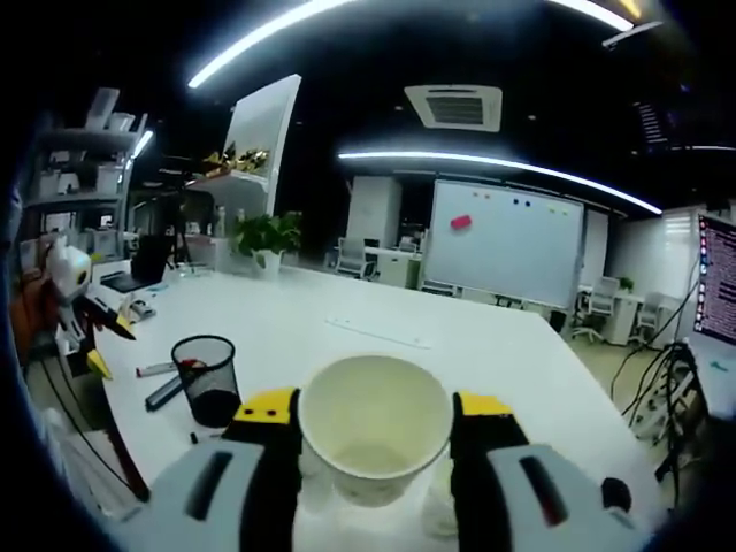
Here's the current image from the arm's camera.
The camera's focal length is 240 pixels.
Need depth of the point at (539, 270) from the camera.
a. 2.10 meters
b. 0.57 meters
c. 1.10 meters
c
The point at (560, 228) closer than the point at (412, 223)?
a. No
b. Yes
b
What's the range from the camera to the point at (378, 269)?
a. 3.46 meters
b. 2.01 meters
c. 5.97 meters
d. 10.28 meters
a
